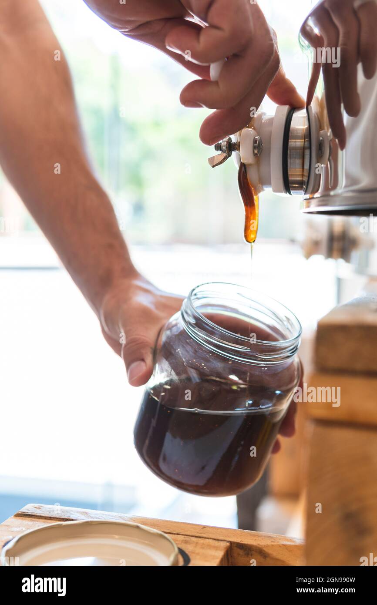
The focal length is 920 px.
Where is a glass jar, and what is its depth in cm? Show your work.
Pixel: (219, 390)
Endpoints: (186, 490), (251, 290)
Span in pixels = √((251 - 186)² + (490 - 290)²) = 210 px
Real span ≈ 14.3 cm
Distance from the camera = focal length · real span / span in pixels = 920 · 14.3 / 210 = 62.6 cm
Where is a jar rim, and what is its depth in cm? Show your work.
Pixel: (239, 341)
Endpoints: (182, 305), (299, 342)
Span in pixels = √((299 - 182)² + (342 - 305)²) = 123 px
Real span ≈ 8.5 cm
Distance from the camera = focal length · real span / span in pixels = 920 · 8.5 / 123 = 63.6 cm
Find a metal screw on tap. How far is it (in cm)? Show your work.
Pixel: (232, 147)
Endpoints: (208, 158), (262, 141)
Span in pixels = √((262 - 208)² + (158 - 141)²) = 57 px
Real span ≈ 3.9 cm
Distance from the camera = focal length · real span / span in pixels = 920 · 3.9 / 57 = 62.9 cm
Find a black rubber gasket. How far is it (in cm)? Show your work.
Pixel: (286, 150)
Endpoints: (288, 194), (291, 108)
Span in pixels = √((291 - 288)² + (194 - 108)²) = 86 px
Real span ≈ 5.7 cm
Distance from the camera = focal length · real span / span in pixels = 920 · 5.7 / 86 = 61.0 cm
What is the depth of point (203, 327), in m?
0.625
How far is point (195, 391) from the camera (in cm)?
61.8
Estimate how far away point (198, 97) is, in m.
0.631
